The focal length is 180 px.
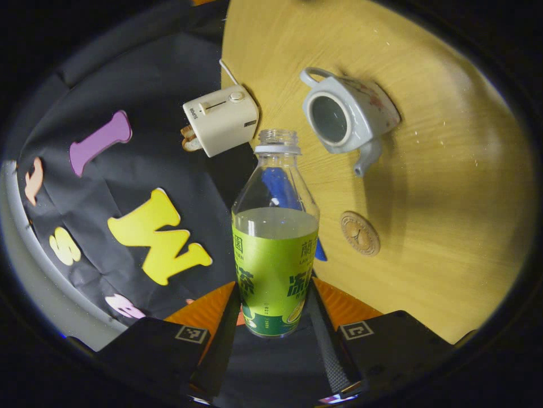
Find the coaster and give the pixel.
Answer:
(360, 233)

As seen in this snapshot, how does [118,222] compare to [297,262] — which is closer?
[297,262]

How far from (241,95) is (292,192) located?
33.3cm

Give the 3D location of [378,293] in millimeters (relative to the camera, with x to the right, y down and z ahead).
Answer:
(278, 260, 347)

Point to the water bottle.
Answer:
[275, 249]

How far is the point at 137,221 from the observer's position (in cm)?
48.8

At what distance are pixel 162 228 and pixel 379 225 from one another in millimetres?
608

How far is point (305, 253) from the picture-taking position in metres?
0.101

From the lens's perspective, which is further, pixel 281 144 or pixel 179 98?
pixel 179 98

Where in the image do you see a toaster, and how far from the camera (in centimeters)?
(220, 119), 30.8 centimeters

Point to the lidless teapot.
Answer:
(347, 116)

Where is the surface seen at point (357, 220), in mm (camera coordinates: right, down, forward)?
(163, 35, 311)

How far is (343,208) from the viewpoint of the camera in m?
0.335

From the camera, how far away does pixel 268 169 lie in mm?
107

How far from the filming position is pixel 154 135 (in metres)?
0.462

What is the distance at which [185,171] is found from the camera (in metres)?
0.511

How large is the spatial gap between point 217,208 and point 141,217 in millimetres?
280

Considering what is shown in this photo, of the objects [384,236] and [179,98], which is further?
[179,98]

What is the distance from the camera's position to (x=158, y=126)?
462mm

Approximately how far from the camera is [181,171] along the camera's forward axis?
50.8cm

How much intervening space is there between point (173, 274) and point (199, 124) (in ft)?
1.894

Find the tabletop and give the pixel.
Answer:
(445,187)
